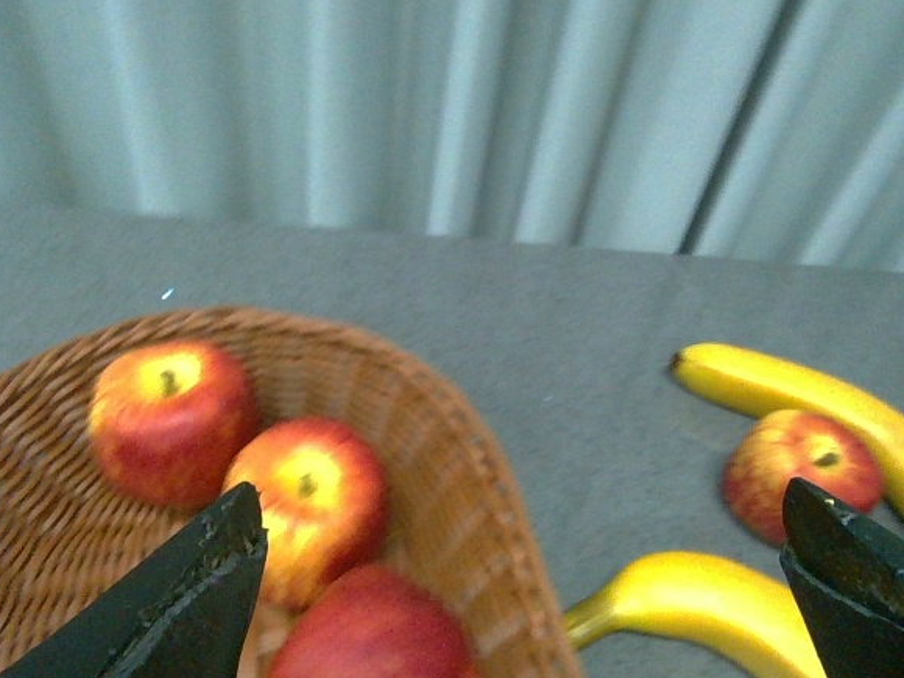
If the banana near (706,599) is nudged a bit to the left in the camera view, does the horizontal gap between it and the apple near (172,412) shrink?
yes
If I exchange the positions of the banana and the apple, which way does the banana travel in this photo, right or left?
left
